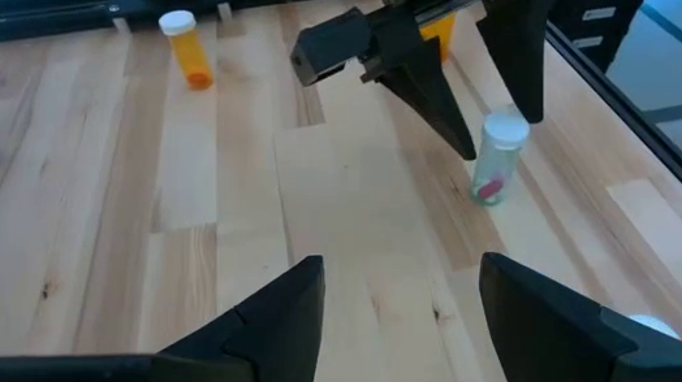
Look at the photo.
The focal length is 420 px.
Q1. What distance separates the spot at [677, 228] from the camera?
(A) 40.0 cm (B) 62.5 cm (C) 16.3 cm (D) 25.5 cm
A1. (D)

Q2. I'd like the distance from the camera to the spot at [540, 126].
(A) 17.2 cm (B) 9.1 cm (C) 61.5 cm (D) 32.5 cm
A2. (D)

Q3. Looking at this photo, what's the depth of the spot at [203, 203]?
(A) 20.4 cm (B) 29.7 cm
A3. (B)

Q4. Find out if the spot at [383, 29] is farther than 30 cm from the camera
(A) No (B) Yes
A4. (A)

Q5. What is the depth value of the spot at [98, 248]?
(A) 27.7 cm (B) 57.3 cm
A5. (A)

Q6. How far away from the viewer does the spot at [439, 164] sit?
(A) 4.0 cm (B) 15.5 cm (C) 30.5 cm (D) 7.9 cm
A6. (C)

